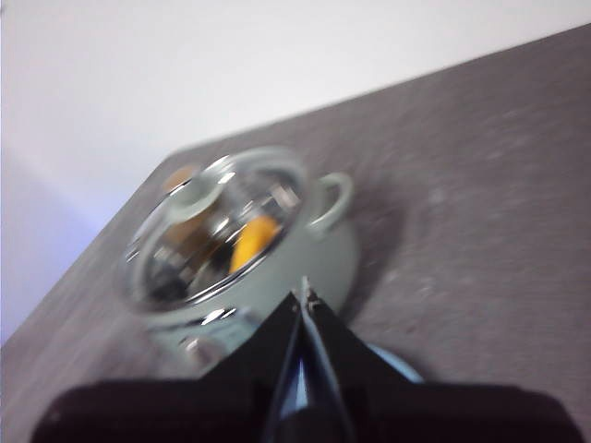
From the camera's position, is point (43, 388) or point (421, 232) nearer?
point (421, 232)

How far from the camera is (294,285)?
0.38 m

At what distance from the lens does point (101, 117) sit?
3.650 feet

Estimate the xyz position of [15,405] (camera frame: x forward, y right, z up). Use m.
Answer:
(0.616, -0.427, -0.276)

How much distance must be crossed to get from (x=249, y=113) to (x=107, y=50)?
13.59 inches

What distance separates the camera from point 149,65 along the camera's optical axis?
0.93 metres

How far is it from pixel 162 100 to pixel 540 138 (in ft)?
2.66

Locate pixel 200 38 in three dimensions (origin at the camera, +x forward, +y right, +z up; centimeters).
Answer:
(83.2, -20.3, 36.2)

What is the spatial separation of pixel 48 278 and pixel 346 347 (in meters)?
1.55

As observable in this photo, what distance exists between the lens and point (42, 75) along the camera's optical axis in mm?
1059

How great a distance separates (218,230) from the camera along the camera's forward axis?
0.54 metres

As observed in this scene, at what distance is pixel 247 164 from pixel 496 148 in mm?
306

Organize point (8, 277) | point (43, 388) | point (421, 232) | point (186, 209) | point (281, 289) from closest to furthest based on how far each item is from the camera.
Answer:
point (281, 289) → point (186, 209) → point (421, 232) → point (43, 388) → point (8, 277)

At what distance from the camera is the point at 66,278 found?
0.85m

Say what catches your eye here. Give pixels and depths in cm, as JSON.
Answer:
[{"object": "steamer", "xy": [305, 268], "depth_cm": 38.1}]

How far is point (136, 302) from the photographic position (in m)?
0.41

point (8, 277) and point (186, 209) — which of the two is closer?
point (186, 209)

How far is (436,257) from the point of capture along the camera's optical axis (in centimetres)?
43.8
